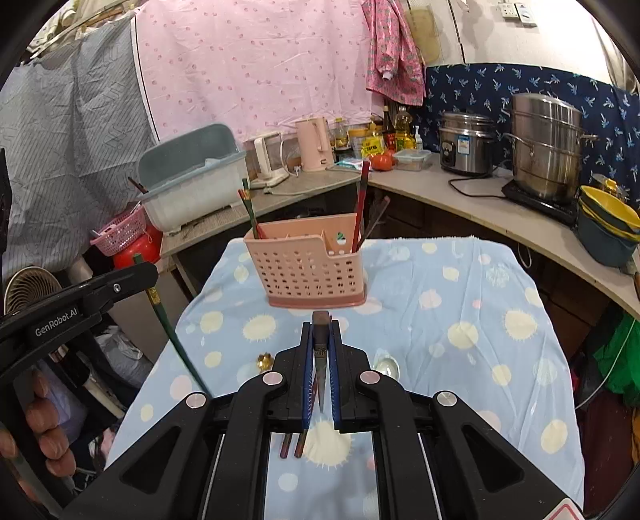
1. Pixel column 488, row 417 further away than pixel column 414, row 127? Yes or no?
no
2. How much more depth does pixel column 350, row 126 have than pixel column 229, row 200?
37.9 centimeters.
3. At what distance from the camera does pixel column 272, row 169 appear?
I'd estimate 96.1 centimeters.
4. Does pixel column 413, row 340 lie beyond 59 centimeters of the camera? Yes or no?
no
5. How far is pixel column 299, row 311 from me, looking through this camera?
I'd say 44.6 centimeters.
